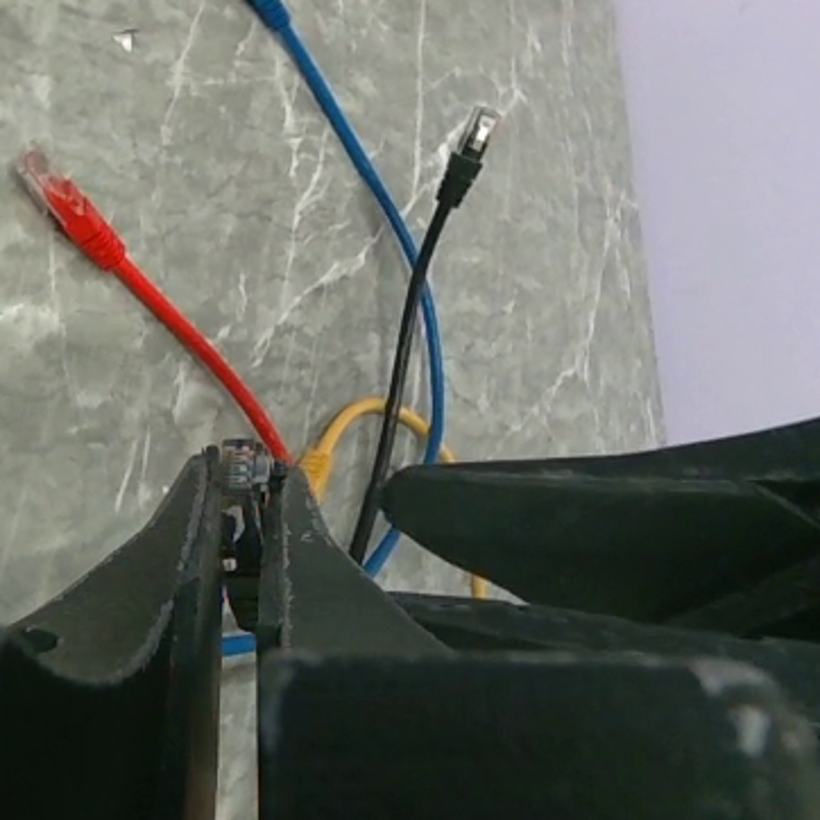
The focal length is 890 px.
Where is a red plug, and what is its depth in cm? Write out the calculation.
Location: (57, 198)
Opposite edges: (24, 157), (118, 264)
Apparent size = √((118 - 24)² + (264 - 157)²) = 142 px
Actual size ≈ 4.4 cm
Depth = focal length · actual size / apparent size = 890 · 4.4 / 142 = 27.6 cm
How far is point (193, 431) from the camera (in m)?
0.314
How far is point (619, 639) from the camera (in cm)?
12.8
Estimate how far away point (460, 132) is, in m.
0.519
